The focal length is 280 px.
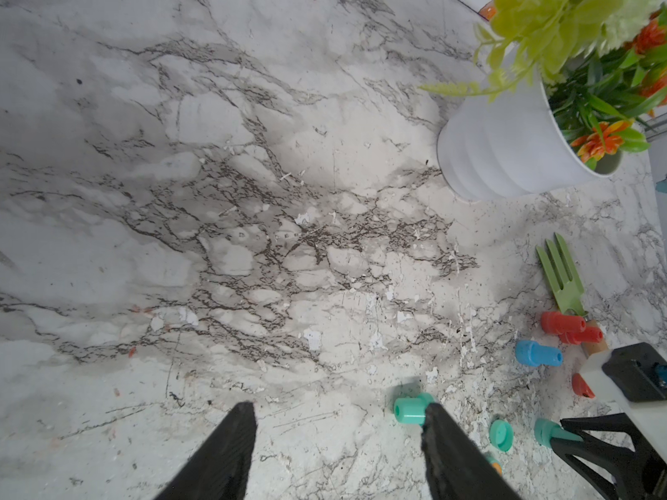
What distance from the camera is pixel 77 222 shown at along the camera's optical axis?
0.552 feet

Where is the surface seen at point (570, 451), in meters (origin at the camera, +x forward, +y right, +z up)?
(0.261, 0.225, -0.179)

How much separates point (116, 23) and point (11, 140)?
9.7 centimetres

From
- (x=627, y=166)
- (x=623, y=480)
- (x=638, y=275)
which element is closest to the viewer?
(x=623, y=480)

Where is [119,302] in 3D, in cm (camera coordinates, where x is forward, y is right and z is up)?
(17.1, -13.0, -3.0)

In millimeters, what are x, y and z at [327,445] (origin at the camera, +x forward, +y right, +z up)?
(211, -5, -139)

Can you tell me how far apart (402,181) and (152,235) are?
217 millimetres

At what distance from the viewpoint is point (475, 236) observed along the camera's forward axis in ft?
1.04

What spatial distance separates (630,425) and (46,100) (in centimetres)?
48.8

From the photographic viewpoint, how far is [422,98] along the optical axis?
31.1 cm

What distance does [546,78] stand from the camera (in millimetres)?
189

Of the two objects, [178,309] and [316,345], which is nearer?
[178,309]

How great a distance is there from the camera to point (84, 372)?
15.9cm

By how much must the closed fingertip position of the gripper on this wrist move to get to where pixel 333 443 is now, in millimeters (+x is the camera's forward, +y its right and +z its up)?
(118, -1, -87)

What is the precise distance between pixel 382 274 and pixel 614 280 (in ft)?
1.47

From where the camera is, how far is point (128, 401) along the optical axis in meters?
0.17

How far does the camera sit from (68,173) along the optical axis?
17.0 centimetres

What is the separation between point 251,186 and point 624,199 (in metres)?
0.66

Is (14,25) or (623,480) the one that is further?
(623,480)

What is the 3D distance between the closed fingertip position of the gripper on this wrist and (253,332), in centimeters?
12.1

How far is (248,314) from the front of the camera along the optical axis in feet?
0.66

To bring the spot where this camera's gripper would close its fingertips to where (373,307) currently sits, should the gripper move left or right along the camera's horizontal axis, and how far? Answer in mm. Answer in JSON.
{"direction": "right", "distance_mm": 34}

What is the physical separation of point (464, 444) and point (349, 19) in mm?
338

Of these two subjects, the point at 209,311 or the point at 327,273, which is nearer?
the point at 209,311

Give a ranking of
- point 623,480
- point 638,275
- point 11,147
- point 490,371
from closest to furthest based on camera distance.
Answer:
1. point 11,147
2. point 623,480
3. point 490,371
4. point 638,275

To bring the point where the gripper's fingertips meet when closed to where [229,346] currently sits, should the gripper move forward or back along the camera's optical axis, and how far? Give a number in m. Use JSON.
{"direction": "forward", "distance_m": 0.098}

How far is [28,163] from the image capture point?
0.535ft
